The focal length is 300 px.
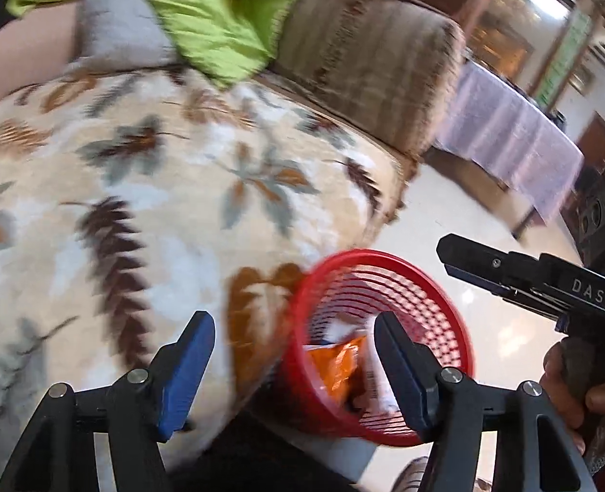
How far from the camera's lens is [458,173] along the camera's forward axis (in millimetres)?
1937

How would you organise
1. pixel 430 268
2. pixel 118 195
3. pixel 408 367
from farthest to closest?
pixel 430 268
pixel 118 195
pixel 408 367

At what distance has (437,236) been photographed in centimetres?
124.9

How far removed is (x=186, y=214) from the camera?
0.275m

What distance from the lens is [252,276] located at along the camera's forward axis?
10.36 inches

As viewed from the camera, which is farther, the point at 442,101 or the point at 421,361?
the point at 442,101

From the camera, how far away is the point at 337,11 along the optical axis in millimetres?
534

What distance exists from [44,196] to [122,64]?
0.402 m

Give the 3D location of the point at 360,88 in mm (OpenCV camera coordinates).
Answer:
(125, -335, 560)

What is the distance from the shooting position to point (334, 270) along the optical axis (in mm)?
296

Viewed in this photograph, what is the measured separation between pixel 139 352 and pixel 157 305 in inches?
1.61

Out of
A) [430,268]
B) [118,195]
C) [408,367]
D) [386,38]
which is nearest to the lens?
[408,367]

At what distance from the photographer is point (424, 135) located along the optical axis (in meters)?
0.555

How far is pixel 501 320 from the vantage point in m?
1.022

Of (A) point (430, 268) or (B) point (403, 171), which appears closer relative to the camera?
(B) point (403, 171)

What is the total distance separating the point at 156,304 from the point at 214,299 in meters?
0.049

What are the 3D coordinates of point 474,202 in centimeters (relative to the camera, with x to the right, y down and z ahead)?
(114.7, -28.2, 171.5)

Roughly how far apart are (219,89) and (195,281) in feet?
1.433

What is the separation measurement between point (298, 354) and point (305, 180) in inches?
9.37

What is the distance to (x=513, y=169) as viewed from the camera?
1.465 metres

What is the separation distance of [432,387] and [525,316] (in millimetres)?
1506

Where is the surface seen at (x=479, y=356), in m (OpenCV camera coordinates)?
(0.623, 0.392, 0.855)
